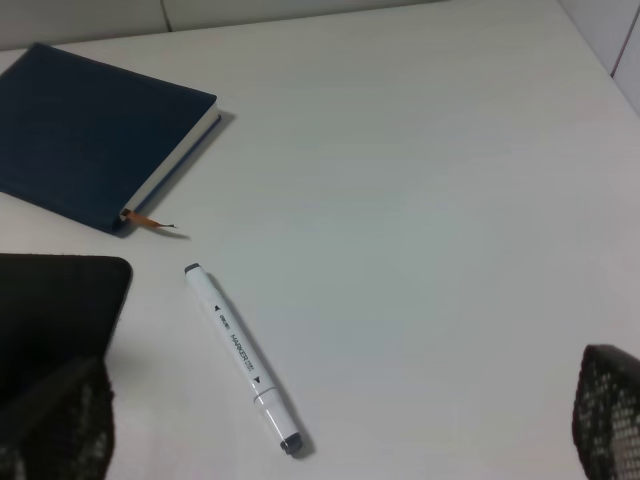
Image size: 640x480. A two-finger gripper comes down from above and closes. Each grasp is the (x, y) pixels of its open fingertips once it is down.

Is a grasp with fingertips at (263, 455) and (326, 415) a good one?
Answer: No

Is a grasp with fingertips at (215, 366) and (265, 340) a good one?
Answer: Yes

